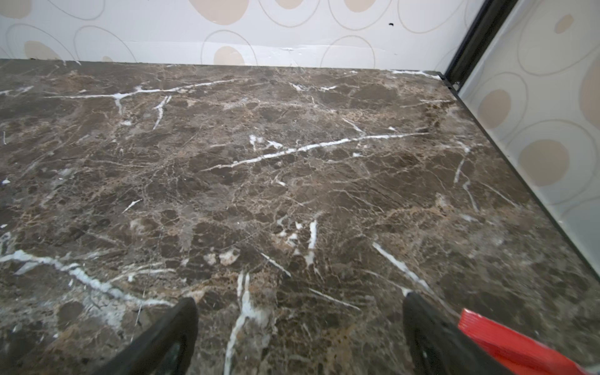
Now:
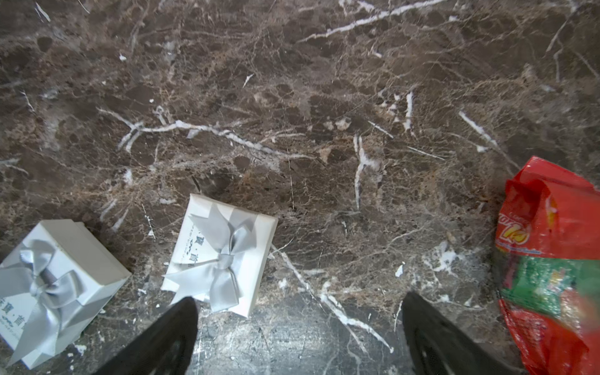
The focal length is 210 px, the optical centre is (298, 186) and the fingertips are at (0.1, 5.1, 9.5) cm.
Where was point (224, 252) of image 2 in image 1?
out of view
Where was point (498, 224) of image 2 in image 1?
out of view
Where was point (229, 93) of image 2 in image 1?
[102, 219]
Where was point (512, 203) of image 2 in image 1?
out of view
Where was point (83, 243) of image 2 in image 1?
out of view
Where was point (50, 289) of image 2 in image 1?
out of view
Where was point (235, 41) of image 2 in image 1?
[137, 169]
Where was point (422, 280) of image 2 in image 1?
out of view
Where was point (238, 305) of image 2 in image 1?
out of view
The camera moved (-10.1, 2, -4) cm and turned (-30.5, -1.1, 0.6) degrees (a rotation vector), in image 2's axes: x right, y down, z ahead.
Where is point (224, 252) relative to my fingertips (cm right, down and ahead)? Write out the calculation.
In image 1: out of view, so can't triangulate
Estimated depth ≈ 16.3 cm
Right of the camera ≈ -5.8 cm
Down from the camera ≈ 4.8 cm
Offset = (right, down, depth) - fingertips = (-5.8, 4.8, 16.3) - (0.1, 5.1, 9.5) = (-5.9, -0.3, 6.8) cm
Between the fingers? no
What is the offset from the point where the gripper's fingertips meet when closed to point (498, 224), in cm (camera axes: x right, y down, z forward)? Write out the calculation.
In image 1: out of view, so can't triangulate
Estimated depth ≈ 19.9 cm
Right of the camera ≈ 19.0 cm
Down from the camera ≈ 3.4 cm
Offset = (right, down, depth) - fingertips = (19.0, 3.4, 19.9) - (0.1, 5.1, 9.5) = (18.9, -1.7, 10.4) cm
Between the fingers? no
